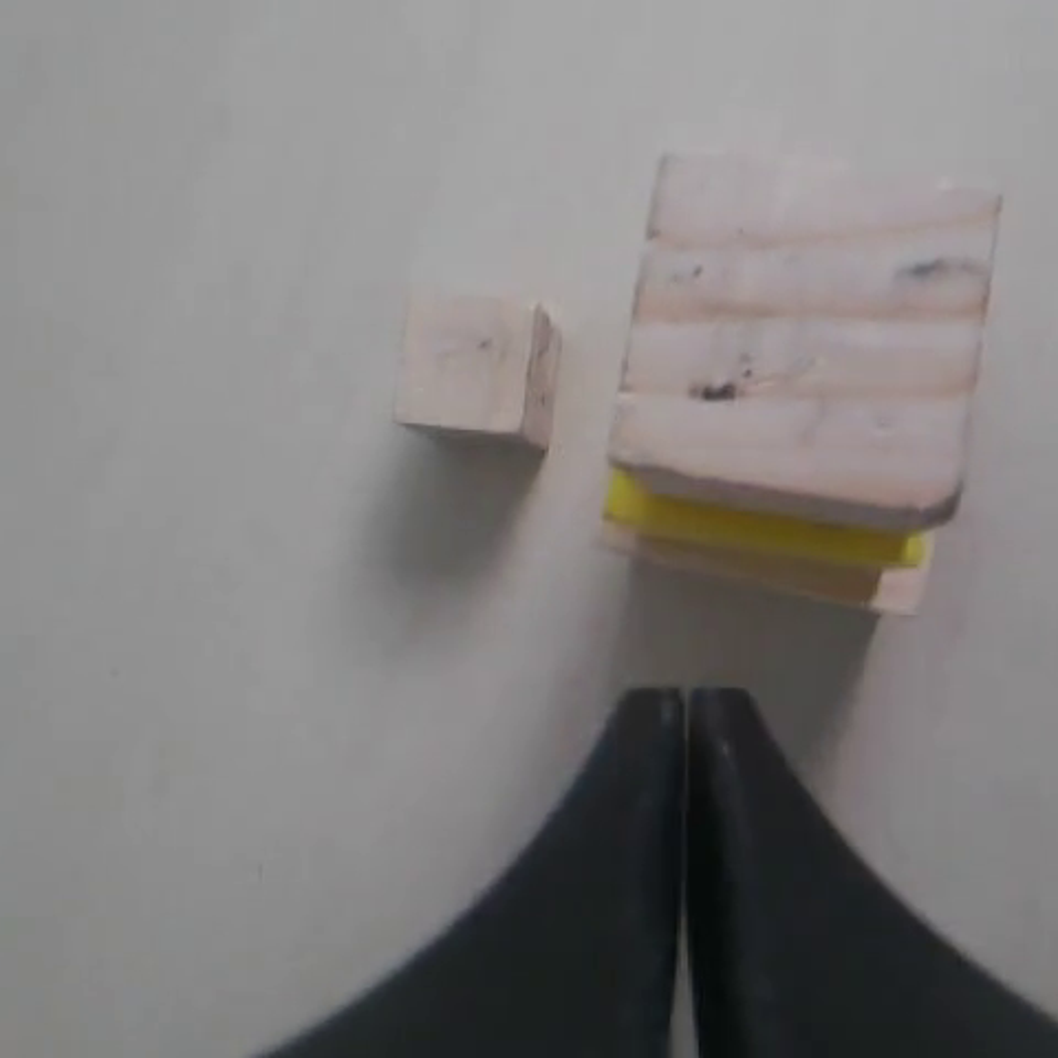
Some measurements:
What's the camera's distance to the small wooden cube at column 479, row 353 (mm)? Reply in plain English. Answer: Approximately 311 millimetres.
Check whether the small wooden cube at column 479, row 353 measures more than 29 millimetres from side to side. Answer yes or no. Answer: Yes.
